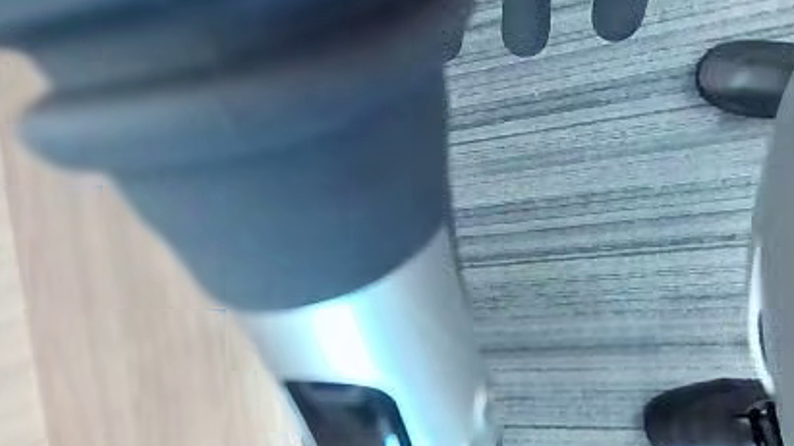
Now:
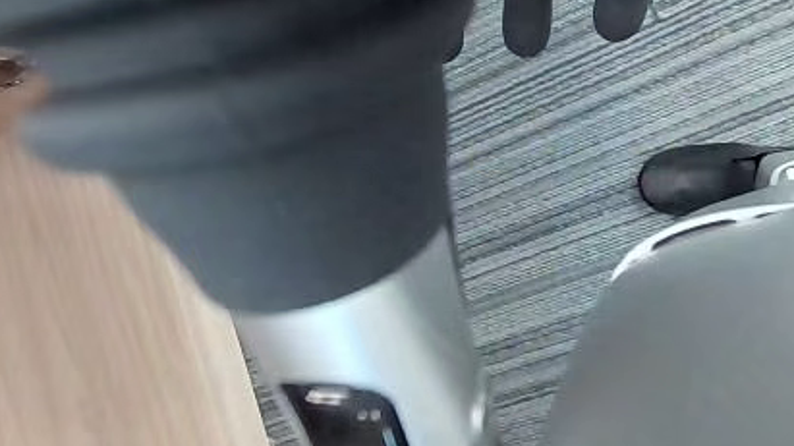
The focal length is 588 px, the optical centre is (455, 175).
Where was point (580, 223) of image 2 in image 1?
[624, 102]
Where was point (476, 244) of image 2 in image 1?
[512, 102]
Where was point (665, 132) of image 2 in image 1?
[739, 20]
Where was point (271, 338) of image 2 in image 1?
on the gripper
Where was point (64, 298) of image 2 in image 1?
hidden
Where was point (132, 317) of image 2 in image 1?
hidden
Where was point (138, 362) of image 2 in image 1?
hidden
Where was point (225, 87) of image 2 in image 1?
on the gripper
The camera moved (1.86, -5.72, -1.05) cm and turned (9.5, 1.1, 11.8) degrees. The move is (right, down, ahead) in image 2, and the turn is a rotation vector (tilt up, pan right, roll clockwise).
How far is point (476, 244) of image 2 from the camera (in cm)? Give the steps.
In image 1: (512, 102)
Lens distortion: small
Corrected for the turn = (512, 102) rotated by (-9.5, -1.1, -11.8) degrees = (494, 190)
Parallax in y = 190 − 244 = -54 px
Pixels from centre = 190 − 175 = 15 px
Depth = (focal length × move down − pixels from centre × move ahead) / parallax = (588 × (-5.72) − 15 × (-1.05)) / (-54) = (-3363.36 − (-15.75)) / (-54) = -3347.61 / (-54) = 62.0 cm
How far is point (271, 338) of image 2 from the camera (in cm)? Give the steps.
In image 1: it moves with the camera, so can't triangulate
Depth by eye ≈ 6.7 cm
